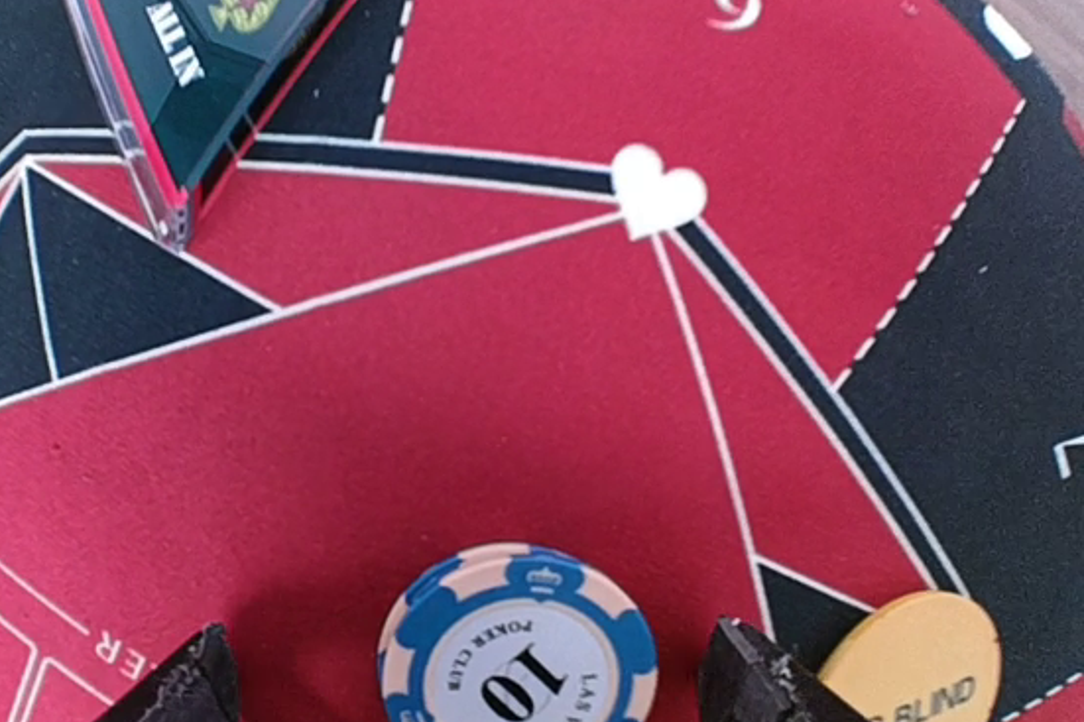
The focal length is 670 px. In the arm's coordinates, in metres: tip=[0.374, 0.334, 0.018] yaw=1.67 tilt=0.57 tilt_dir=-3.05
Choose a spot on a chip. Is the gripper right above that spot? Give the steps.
Chip: pixel (518, 671)
Spot straight below the gripper: (475, 670)
Offset right in the image: about 0.006 m
Offset up in the image: about 0.002 m
Image right, in the arm's axes = (cos(yaw), sin(yaw)) = (cos(1.67), sin(1.67)) = (-0.099, 0.995)
Image up, in the arm's axes = (-sin(yaw), cos(yaw)) = (-0.995, -0.099)
Move = offset right * image right + offset up * image up = 0.006 * (-0.099, 0.995) + 0.002 * (-0.995, -0.099) = (-0.003, 0.006) m
Goal = tip + move = (0.374, 0.334) + (-0.003, 0.006) = (0.371, 0.340) m
Length of the move = sqrt((-0.003)^2 + 0.006^2) = 0.007 m
Lined up (within 0.02 m)? 0.007 < 0.02, so yes
